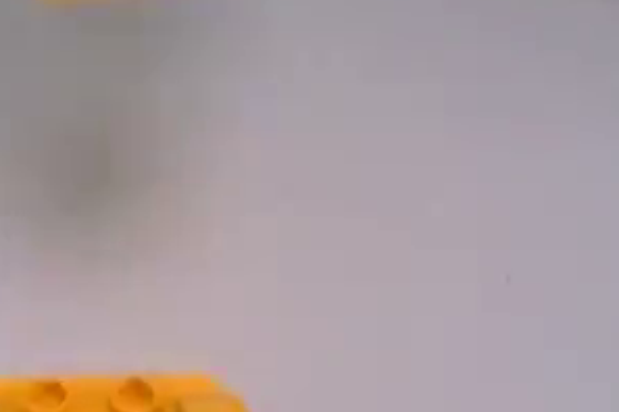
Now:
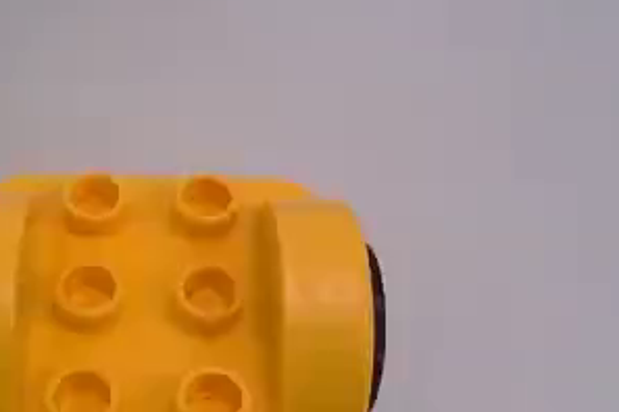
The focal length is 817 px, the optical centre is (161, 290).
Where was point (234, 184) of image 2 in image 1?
[158, 381]
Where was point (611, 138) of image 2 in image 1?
[472, 303]
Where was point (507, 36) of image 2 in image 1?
[387, 216]
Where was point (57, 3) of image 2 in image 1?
[14, 202]
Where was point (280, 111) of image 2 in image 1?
[201, 292]
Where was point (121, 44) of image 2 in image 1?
[69, 238]
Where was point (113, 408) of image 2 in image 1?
out of view
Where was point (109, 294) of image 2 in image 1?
out of view
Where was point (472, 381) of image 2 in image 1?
out of view
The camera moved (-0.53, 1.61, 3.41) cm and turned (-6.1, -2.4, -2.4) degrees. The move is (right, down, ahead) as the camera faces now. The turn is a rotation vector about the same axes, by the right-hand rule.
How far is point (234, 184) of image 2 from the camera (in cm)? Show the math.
Same point in image 1: (158, 381)
Lens distortion: small
Corrected for the turn = (158, 381) rotated by (6.1, 2.4, 2.4) degrees = (190, 294)
Disparity in y = 294 − 184 = 110 px
Pixels from centre = 294 − 290 = 4 px
Depth = (focal length × move down − pixels from centre × move ahead) ÷ disparity = (817 × 1.61 − 4 × 3.41) ÷ 110 = (1315.37 − 13.64) ÷ 110 = 1301.73 ÷ 110 = 11.8 cm
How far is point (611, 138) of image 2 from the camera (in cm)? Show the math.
Same point in image 1: (472, 303)
Lens distortion: small
Corrected for the turn = (472, 303) rotated by (6.1, 2.4, 2.4) degrees = (514, 229)
Disparity in x = 514 − 611 = -97 px
Pixels from centre = 514 − 161 = 353 px
Depth = (focal length × move right − pixels from centre × move ahead) ÷ disparity = (817 × (-0.53) − 353 × 3.41) ÷ (-97) = (-433.01 − 1203.73) ÷ (-97) = -1636.74 ÷ (-97) = 16.9 cm
